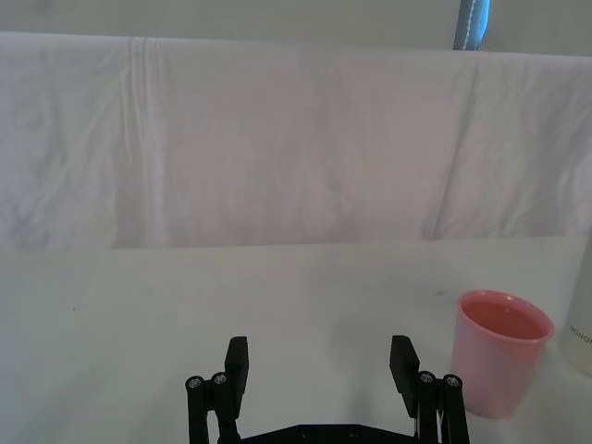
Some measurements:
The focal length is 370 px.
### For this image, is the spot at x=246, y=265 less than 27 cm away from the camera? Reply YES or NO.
NO

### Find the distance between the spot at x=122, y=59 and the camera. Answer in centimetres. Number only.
48.9

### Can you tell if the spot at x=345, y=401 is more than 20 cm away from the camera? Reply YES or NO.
YES

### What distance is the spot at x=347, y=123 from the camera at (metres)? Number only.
0.566

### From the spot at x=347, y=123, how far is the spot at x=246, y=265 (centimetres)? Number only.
26.5

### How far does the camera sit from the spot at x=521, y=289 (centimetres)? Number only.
48.5

